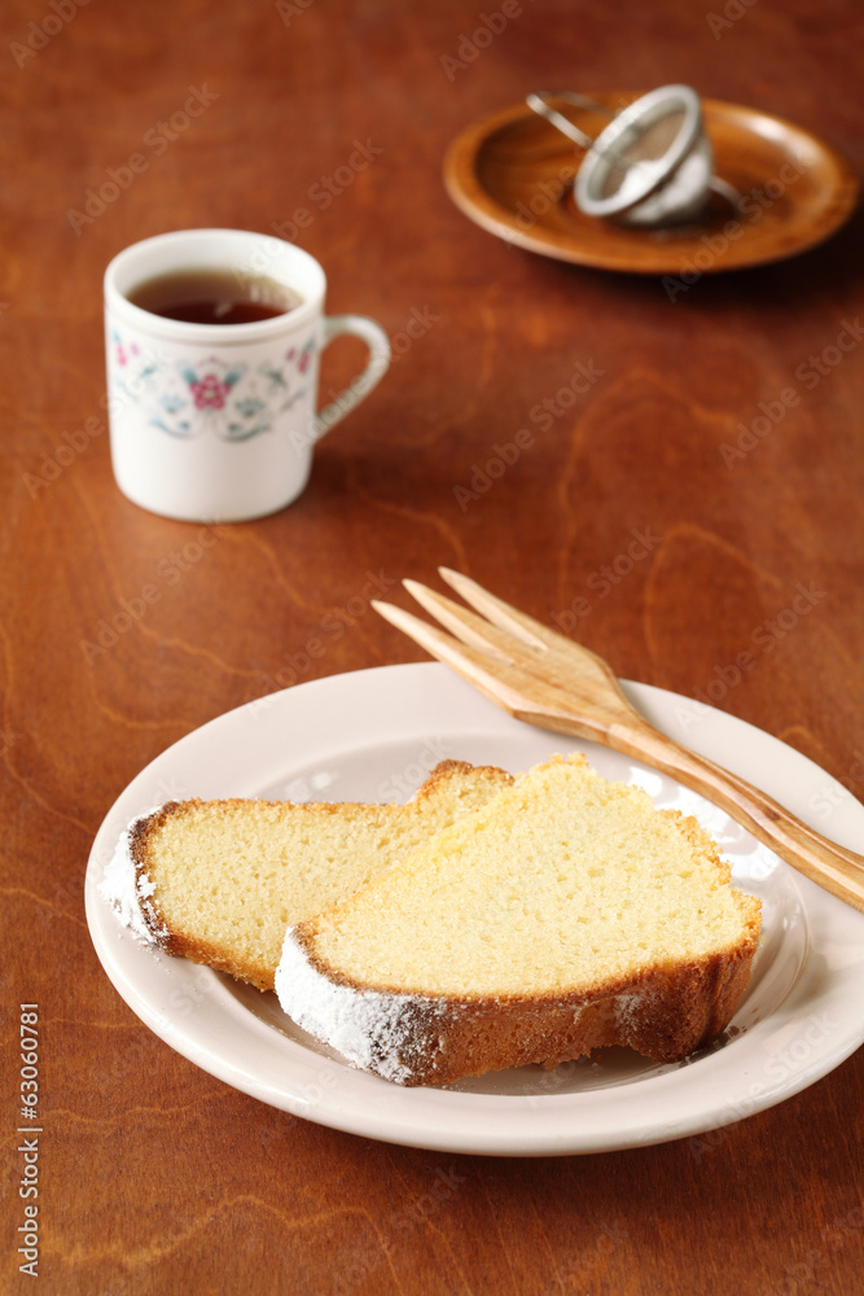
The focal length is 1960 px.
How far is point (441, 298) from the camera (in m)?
0.69
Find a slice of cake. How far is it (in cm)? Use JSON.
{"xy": [529, 940], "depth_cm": 40.6}
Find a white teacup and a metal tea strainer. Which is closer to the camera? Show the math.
White teacup: at (222, 380), depth: about 53.7 cm
Metal tea strainer: at (643, 156), depth: about 72.9 cm
Comparison: 53.7 < 72.9
Closer to the camera: white teacup
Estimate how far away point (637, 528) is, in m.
0.58
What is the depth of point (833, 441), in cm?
62.3
